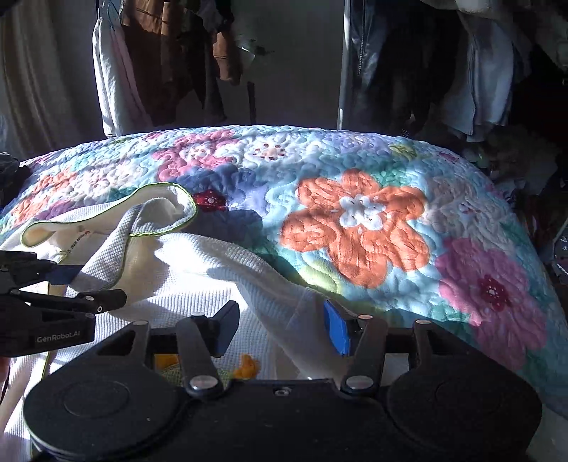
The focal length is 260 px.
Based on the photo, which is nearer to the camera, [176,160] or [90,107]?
[176,160]

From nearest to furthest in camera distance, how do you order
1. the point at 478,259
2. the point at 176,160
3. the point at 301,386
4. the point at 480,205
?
the point at 301,386
the point at 478,259
the point at 480,205
the point at 176,160

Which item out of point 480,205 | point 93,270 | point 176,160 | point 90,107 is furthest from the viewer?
point 90,107

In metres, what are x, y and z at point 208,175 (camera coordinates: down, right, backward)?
(-0.096, -0.100, -0.344)

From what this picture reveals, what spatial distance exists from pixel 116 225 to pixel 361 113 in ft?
2.14

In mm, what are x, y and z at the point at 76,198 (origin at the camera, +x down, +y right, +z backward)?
(-73, -322, -317)

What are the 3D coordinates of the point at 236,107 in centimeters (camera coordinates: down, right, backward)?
(-42.0, -13.7, -71.7)

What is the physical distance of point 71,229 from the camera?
0.23 m

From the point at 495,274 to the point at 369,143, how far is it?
303 millimetres

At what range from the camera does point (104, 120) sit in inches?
26.07

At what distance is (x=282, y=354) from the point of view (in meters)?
0.16

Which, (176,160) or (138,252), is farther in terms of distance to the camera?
(176,160)

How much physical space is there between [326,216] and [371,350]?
0.23 metres

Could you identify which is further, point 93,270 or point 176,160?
point 176,160

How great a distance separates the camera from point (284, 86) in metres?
0.71

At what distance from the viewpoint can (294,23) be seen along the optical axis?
558 millimetres

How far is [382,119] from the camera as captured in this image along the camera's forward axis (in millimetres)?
635

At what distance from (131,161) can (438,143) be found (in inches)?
36.67

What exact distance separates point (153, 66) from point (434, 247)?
830 millimetres

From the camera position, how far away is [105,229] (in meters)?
0.24

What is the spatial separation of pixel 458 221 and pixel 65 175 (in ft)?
2.24

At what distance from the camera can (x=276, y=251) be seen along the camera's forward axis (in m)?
0.25

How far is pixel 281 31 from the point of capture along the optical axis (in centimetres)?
57.5
